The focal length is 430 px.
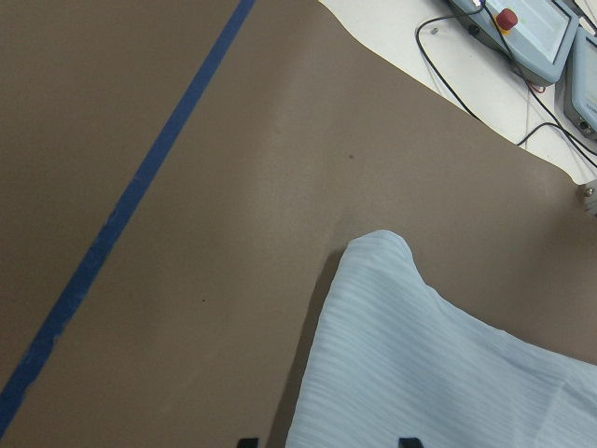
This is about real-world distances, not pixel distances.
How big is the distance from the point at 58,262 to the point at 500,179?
35.5 centimetres

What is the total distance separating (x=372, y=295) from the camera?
0.289 m

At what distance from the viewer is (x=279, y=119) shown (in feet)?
1.019

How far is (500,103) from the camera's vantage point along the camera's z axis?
2.045 ft

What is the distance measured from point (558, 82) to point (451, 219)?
1.744 feet

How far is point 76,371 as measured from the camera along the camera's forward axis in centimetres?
20.7

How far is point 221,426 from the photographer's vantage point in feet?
0.740

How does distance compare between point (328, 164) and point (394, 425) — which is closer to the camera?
point (394, 425)

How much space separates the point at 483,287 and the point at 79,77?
31.7cm

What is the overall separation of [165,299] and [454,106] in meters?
0.311

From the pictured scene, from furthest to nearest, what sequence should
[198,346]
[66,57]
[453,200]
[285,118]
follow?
1. [453,200]
2. [285,118]
3. [66,57]
4. [198,346]

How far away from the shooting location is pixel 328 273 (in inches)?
11.22

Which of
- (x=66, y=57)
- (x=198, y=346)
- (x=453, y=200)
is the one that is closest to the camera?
(x=198, y=346)

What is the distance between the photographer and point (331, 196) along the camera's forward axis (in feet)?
1.008

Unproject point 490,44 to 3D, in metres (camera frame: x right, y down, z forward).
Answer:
(0.288, -0.275, 0.653)

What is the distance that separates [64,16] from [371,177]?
230mm

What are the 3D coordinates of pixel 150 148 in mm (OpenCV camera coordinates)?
(-89, -47, 262)

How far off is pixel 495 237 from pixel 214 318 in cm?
24.7

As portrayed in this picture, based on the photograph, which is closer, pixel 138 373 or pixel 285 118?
pixel 138 373

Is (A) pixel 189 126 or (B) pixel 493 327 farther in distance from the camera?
(B) pixel 493 327

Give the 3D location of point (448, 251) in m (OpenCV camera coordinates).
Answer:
(0.116, 0.019, 0.336)

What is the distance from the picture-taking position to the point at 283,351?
25.4 centimetres

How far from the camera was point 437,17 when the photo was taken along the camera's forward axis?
63.1cm
